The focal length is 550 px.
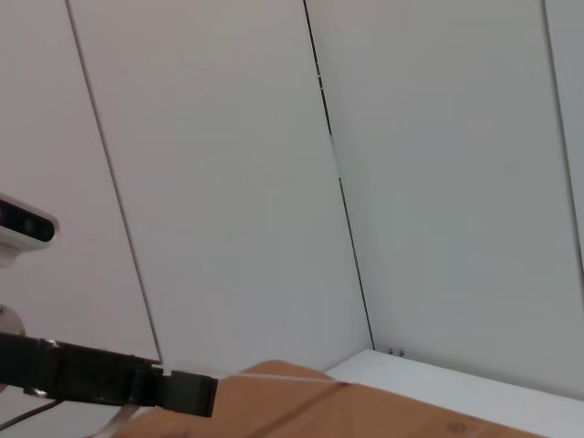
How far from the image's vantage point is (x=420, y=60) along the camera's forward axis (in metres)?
0.801

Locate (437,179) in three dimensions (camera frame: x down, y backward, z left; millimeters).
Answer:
(-62, -831, -209)

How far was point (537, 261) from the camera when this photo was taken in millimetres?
736

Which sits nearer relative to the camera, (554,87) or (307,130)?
(554,87)

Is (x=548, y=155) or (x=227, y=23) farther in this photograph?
(x=227, y=23)

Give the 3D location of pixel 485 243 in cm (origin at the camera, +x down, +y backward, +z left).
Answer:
(3.3, -79.2, -26.8)

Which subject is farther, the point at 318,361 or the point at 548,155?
the point at 318,361

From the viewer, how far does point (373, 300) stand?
102.7 centimetres

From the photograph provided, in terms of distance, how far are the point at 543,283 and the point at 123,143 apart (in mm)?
598

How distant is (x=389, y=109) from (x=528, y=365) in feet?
1.412

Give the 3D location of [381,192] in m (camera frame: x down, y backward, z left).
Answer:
(-0.046, -0.934, -0.142)

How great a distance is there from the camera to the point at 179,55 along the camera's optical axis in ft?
2.679

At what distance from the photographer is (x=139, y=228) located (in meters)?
0.785

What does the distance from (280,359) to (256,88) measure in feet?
1.478

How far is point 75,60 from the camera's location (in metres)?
0.732

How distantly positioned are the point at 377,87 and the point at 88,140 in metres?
0.442

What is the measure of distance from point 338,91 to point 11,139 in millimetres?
515

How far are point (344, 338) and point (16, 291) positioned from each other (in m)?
0.558

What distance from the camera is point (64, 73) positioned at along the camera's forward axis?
2.377 feet

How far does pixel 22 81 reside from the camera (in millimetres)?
695

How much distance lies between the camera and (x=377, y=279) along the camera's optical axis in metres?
1.002
